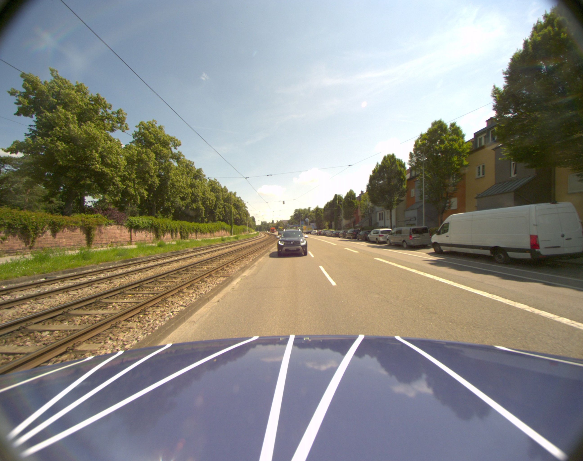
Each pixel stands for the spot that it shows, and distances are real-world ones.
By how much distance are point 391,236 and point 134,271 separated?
67.5ft

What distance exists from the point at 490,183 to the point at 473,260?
486 inches

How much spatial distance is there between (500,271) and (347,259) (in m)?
6.18

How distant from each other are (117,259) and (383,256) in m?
14.7

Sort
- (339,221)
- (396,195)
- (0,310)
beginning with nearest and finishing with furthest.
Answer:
(0,310) → (396,195) → (339,221)

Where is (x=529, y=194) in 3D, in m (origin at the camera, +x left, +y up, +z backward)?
(-16.51, 2.66, -14.30)

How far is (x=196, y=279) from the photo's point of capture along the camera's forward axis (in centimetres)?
740

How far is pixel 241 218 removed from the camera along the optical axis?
3068 inches

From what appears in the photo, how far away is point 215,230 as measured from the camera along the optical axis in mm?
43511

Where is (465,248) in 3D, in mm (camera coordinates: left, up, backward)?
(-9816, -914, -11661)

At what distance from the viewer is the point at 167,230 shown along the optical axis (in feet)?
84.6

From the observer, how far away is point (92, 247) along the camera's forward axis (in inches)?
622

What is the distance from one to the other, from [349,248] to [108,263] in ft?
51.3

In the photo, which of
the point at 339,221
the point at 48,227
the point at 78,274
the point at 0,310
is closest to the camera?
the point at 0,310

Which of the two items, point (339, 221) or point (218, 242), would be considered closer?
point (218, 242)

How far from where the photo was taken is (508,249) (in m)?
9.19

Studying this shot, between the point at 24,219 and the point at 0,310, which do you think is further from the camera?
the point at 24,219

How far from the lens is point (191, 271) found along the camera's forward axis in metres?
8.93

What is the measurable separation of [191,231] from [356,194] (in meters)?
36.8

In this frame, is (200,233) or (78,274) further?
(200,233)

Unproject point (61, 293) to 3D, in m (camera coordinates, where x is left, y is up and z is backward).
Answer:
(6.76, -1.78, -5.98)

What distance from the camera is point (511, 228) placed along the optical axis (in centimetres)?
904

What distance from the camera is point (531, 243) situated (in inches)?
327
